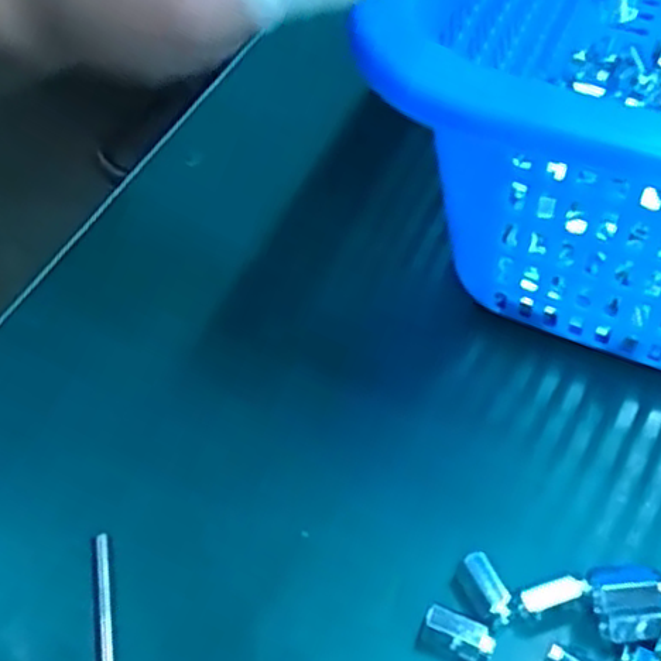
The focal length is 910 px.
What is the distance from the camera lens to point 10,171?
164.5 cm

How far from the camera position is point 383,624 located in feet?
0.931

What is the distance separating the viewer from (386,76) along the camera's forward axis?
0.243 metres

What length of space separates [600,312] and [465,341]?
0.056m

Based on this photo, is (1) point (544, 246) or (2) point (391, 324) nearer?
(1) point (544, 246)

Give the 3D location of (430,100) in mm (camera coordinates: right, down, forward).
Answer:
(26, -60, 234)

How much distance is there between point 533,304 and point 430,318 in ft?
0.140

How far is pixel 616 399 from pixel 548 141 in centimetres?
14.9

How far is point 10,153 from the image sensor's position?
5.393 feet

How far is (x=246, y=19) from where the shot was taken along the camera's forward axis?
0.202m

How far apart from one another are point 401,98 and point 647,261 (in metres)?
0.097

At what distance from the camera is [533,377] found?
13.53 inches

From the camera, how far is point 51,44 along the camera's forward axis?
9.56 inches

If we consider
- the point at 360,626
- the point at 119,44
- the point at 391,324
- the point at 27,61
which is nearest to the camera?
the point at 119,44

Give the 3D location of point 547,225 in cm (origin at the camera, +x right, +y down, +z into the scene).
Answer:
(6.8, -3.3, 28.3)

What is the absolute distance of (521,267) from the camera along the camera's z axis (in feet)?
1.015

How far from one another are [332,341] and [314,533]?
7.7cm

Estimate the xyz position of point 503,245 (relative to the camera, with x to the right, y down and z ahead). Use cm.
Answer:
(5.8, -2.9, 30.4)

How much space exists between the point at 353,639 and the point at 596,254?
0.464 feet

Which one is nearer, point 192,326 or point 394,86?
point 394,86

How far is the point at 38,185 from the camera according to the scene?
1.635 metres

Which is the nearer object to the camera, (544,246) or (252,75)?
(544,246)

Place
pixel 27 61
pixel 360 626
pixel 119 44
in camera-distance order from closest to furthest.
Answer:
pixel 119 44 → pixel 27 61 → pixel 360 626
